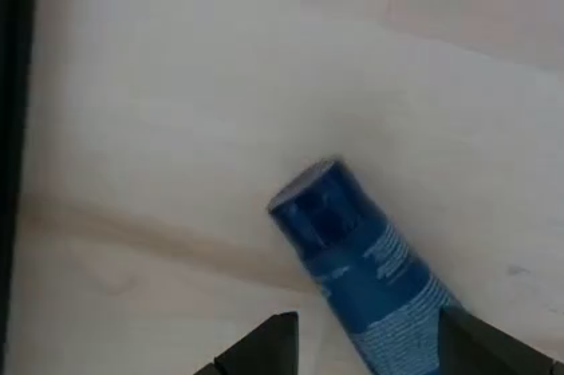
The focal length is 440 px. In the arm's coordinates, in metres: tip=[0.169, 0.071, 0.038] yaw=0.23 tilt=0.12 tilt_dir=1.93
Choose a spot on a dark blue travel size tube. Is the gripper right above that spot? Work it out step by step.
Dark blue travel size tube: pixel (361, 289)
Where the gripper would land: (359, 287)
Offset right in the image ≈ 0.001 m
Offset up in the image ≈ -0.001 m
Image right, in the arm's axes = (cos(yaw), sin(yaw)) = (cos(0.23), sin(0.23)) = (0.974, 0.228)
Image up, in the arm's axes = (-sin(yaw), cos(yaw)) = (-0.228, 0.974)
Move = offset right × image right + offset up × image up = 0.001 × (0.974, 0.228) + (-0.001) × (-0.228, 0.974) = (0.001, -0.001) m
Goal = tip + move = (0.169, 0.071) + (0.001, -0.001) = (0.170, 0.070) m
Length of the move = √(0.001² + (-0.001)²) = 0.001 m
Lined up (within 0.02 m)? 0.001 < 0.02, so yes
